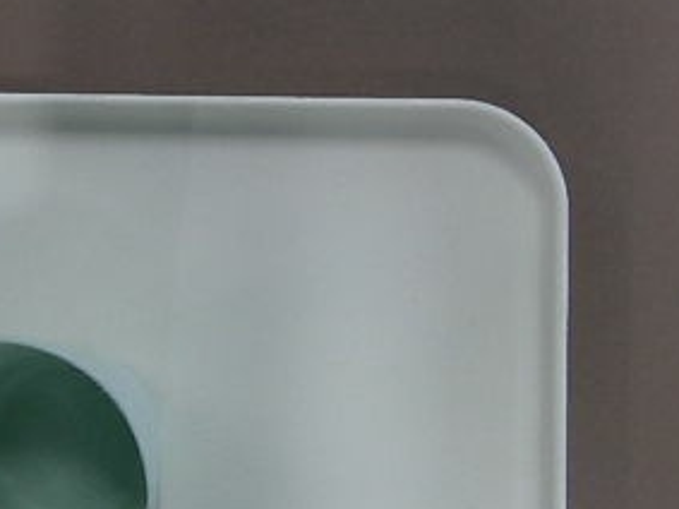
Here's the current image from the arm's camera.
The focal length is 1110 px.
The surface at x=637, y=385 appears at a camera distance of 349 millimeters.
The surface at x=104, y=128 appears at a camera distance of 342 millimeters.
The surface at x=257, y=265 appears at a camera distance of 345 millimeters.
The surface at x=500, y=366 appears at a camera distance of 346 millimeters.
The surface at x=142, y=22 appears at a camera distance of 344 millimeters.
